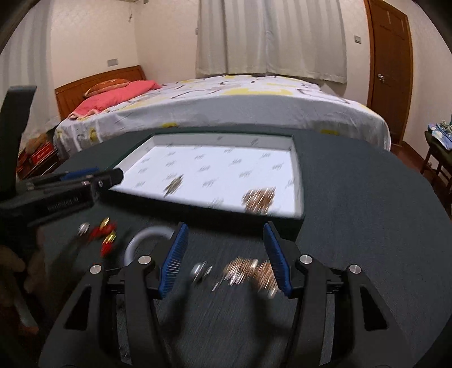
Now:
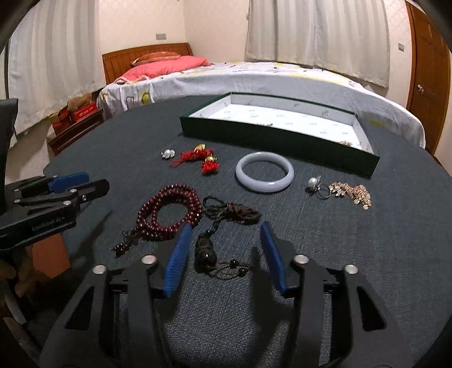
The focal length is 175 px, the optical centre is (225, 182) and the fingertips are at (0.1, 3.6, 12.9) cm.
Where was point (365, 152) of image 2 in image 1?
[280, 217]
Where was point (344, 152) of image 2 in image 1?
[252, 220]
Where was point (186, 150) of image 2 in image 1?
[96, 224]
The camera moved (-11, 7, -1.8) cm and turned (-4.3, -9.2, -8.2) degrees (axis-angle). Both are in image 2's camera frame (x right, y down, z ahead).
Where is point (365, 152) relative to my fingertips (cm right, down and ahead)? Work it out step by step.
Match in image 1: (280, 217)
Lens distortion: too large to triangulate
Depth ~ 17.2 cm
Right of the camera ~ 18.2 cm
Down from the camera ~ -3.9 cm
From the fingertips = (right, down, depth) - fingertips = (18.2, -3.9, 17.2) - (0.1, 3.6, 12.9) = (18.1, -7.5, 4.3) cm
Between the fingers? no
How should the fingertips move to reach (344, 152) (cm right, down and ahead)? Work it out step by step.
Match in image 1: (252, 220)
Lens distortion: too large to triangulate
Depth ~ 19.0 cm
Right of the camera ~ 15.7 cm
Down from the camera ~ -4.0 cm
From the fingertips = (right, down, depth) - fingertips = (15.7, -4.0, 19.0) - (0.1, 3.6, 12.9) = (15.6, -7.6, 6.1) cm
Between the fingers? no
